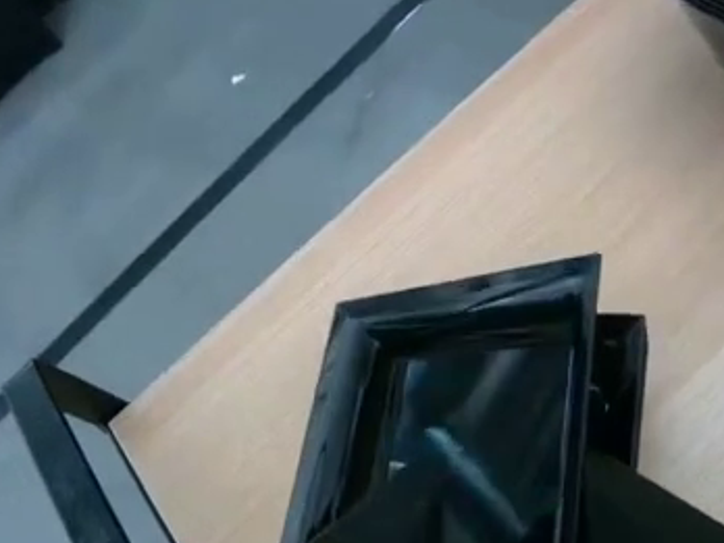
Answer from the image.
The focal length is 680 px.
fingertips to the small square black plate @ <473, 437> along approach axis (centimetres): 0.8
